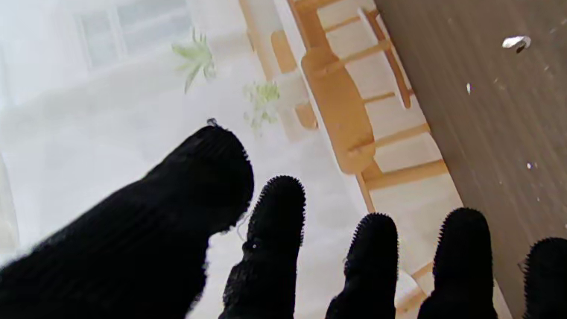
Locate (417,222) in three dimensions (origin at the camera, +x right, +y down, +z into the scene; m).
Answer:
(0.145, 0.068, 0.428)

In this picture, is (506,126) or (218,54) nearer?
(506,126)

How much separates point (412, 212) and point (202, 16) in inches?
14.29

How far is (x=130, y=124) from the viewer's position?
0.546 metres

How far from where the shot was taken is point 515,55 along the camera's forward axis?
19.5 centimetres

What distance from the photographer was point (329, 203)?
1.578 feet

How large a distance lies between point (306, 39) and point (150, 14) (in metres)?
0.214

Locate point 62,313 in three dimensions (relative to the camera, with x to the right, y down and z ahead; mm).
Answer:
(-27, 19, 55)

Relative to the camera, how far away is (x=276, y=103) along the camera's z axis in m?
0.507

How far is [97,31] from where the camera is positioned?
1.856ft

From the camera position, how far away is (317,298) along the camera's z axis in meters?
0.469

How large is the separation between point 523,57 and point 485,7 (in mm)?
41

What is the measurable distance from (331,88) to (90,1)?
1.153ft

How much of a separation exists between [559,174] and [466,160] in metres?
0.157

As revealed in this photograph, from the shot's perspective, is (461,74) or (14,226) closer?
(461,74)

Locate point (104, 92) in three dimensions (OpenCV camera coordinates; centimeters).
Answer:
(-22.9, -8.8, 55.7)

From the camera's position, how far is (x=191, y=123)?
1.735ft

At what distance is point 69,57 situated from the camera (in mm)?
570

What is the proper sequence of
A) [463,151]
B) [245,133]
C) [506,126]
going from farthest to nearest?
[245,133]
[463,151]
[506,126]

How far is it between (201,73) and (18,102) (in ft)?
0.811

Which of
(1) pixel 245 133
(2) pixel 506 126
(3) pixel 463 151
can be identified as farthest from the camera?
(1) pixel 245 133

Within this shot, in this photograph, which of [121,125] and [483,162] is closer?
[483,162]

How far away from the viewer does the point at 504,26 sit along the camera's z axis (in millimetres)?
197
